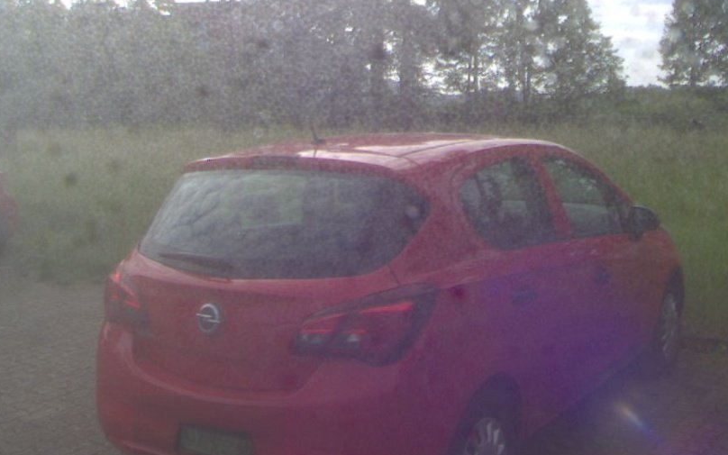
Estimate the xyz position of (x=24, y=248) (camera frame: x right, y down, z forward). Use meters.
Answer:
(-3.87, 0.21, 10.29)

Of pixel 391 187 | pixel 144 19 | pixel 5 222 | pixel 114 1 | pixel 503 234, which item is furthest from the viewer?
pixel 114 1

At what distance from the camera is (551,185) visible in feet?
13.3

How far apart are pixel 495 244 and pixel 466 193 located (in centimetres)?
23

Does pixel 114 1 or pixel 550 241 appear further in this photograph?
pixel 114 1

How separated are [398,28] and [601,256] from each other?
6292cm

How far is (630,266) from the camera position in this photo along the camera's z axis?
4495 millimetres

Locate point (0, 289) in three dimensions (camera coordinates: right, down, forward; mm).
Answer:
(-3417, 544, 8521)

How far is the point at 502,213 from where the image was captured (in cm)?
360

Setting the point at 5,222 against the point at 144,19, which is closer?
the point at 5,222

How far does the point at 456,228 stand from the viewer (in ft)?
10.9

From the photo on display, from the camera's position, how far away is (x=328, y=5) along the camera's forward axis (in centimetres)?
6914

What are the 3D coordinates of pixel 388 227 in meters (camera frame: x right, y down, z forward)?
(0.09, 0.00, 3.10)

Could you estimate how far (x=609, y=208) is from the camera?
15.5ft

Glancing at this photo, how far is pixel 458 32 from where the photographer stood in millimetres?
50878

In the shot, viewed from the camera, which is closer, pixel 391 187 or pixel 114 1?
pixel 391 187

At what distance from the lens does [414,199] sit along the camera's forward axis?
3201 millimetres

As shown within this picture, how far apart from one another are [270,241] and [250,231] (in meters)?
0.14

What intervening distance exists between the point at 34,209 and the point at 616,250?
9.11m

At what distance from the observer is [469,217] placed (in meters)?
3.41

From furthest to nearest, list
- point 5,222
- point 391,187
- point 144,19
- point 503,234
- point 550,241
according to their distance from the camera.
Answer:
1. point 144,19
2. point 5,222
3. point 550,241
4. point 503,234
5. point 391,187

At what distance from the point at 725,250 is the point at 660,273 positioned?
205 centimetres

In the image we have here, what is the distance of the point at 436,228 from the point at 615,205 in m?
1.89
